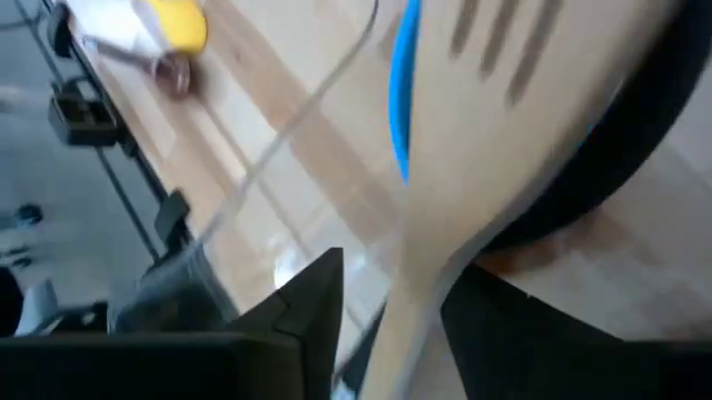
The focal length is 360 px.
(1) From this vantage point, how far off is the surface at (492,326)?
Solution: 6.8 centimetres
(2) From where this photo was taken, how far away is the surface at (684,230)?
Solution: 14.5 centimetres
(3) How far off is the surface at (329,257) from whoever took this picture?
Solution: 9.7 centimetres
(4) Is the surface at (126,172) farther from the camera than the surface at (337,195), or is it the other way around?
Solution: the surface at (126,172)
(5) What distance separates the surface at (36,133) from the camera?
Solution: 271.8 centimetres
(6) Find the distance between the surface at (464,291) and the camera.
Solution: 8.0 centimetres
